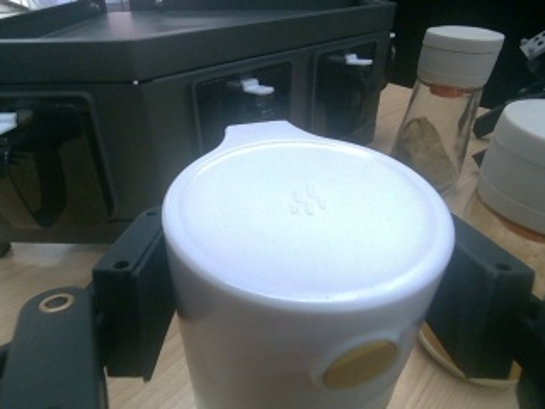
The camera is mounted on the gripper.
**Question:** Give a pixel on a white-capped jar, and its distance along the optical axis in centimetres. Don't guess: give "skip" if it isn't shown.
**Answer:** (302, 224), 7.3cm

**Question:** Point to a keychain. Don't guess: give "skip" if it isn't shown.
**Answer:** skip

